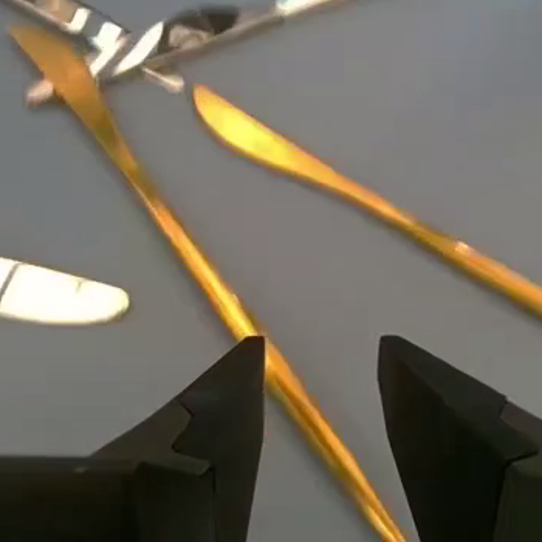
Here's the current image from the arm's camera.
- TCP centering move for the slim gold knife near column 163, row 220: left by 47 millimetres, then up by 14 millimetres
